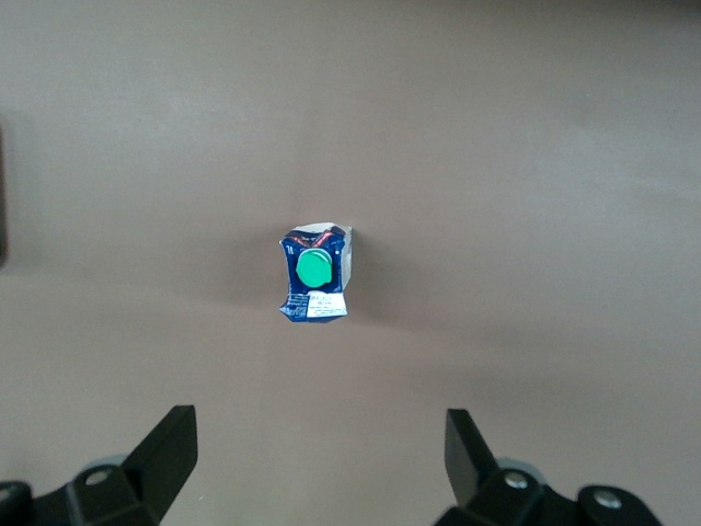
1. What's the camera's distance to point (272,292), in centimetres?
57.9 centimetres
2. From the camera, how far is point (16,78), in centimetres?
53.6 centimetres
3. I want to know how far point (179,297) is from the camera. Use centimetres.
58.0 centimetres
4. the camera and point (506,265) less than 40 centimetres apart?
no
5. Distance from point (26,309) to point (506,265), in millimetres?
663 millimetres
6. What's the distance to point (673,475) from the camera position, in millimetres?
621 millimetres
